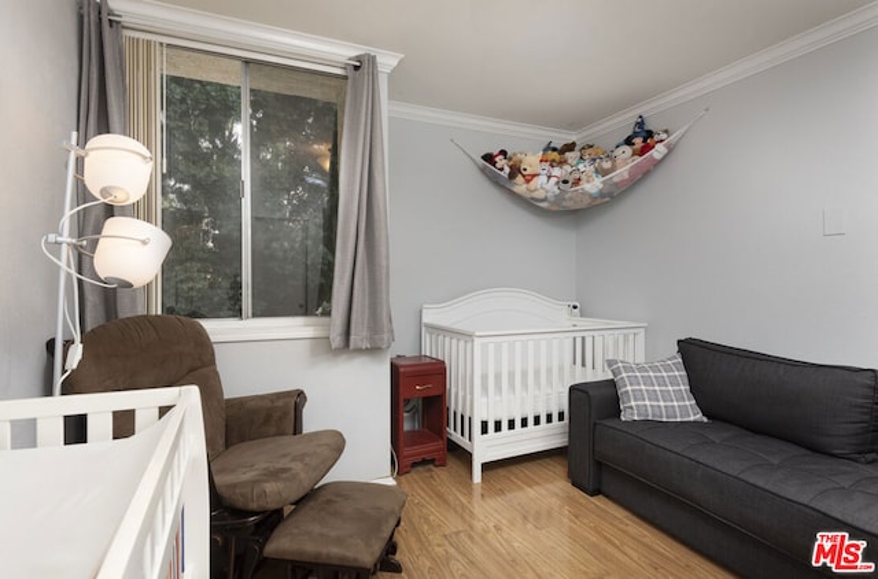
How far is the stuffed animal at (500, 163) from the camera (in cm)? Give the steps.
Endpoints: (502, 148), (503, 174)
True size ≈ 19.8 cm
Size in pixels = sqrt((503 - 502)^2 + (174 - 148)^2) = 26 px
Focal length ≈ 420 px
Depth = focal length * true size / size in pixels = 420 * 19.8 / 26 = 319.8 cm
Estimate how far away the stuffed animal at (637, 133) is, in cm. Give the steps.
Endpoints: (642, 115), (624, 145)
True size ≈ 24.8 cm
Size in pixels = sqrt((642 - 624)^2 + (145 - 115)^2) = 35 px
Depth = focal length * true size / size in pixels = 420 * 24.8 / 35 = 297.6 cm
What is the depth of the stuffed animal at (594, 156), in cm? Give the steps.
Endpoints: (579, 154), (607, 154)
True size ≈ 21.3 cm
Size in pixels = 607 - 579 = 28 px
Depth = focal length * true size / size in pixels = 420 * 21.3 / 28 = 319.5 cm
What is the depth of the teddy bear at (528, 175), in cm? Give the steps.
Endpoints: (526, 154), (531, 197)
True size ≈ 34.0 cm
Size in pixels = sqrt((531 - 526)^2 + (197 - 154)^2) = 43 px
Depth = focal length * true size / size in pixels = 420 * 34.0 / 43 = 332.1 cm
